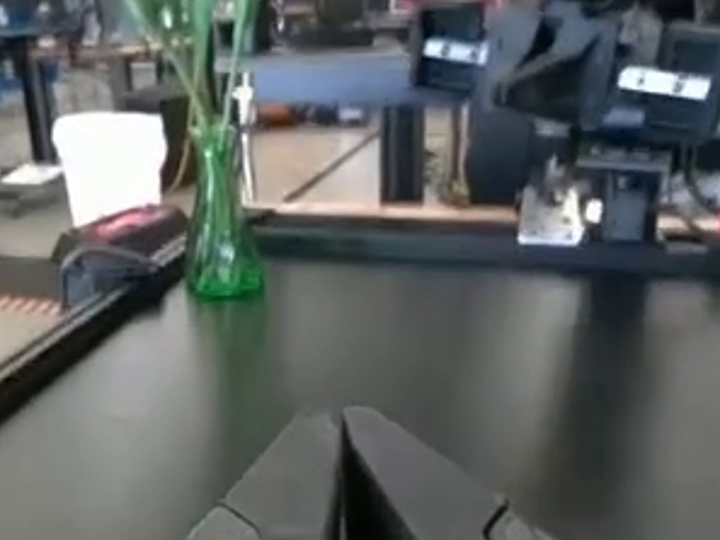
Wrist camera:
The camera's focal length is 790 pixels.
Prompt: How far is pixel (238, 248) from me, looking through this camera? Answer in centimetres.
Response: 59.6 cm.

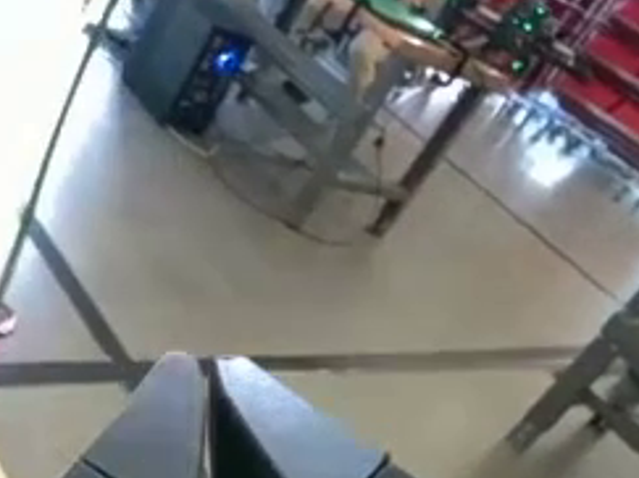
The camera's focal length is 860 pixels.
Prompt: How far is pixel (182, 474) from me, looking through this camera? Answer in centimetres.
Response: 7.0 cm.

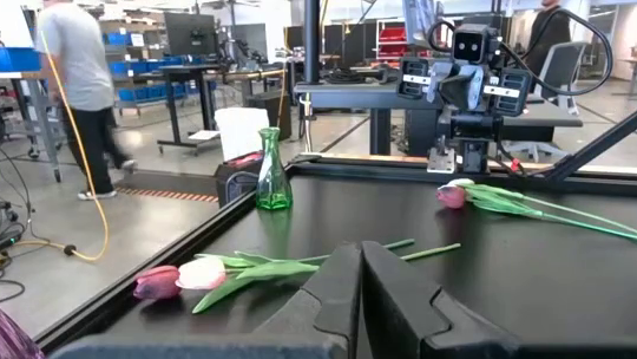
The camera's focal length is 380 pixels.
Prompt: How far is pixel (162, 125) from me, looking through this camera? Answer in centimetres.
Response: 526.3 cm.

